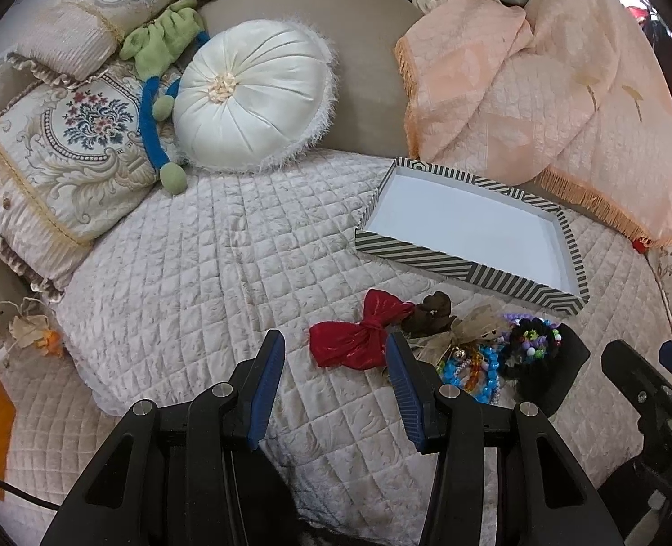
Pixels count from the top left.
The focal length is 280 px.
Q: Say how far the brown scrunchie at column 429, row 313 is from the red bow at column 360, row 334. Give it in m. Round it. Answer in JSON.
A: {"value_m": 0.07}
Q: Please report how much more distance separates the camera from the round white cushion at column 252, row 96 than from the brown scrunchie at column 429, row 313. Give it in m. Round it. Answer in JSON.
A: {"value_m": 0.19}
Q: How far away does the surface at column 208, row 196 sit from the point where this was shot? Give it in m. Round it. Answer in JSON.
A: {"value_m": 0.47}
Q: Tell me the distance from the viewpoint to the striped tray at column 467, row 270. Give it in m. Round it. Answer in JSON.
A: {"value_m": 0.30}
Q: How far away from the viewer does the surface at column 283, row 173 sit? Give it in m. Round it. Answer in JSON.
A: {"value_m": 0.51}
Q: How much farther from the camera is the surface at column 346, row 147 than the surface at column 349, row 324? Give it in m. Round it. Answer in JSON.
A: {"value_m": 0.35}
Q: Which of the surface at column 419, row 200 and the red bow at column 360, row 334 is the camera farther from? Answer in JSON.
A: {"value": "surface at column 419, row 200"}
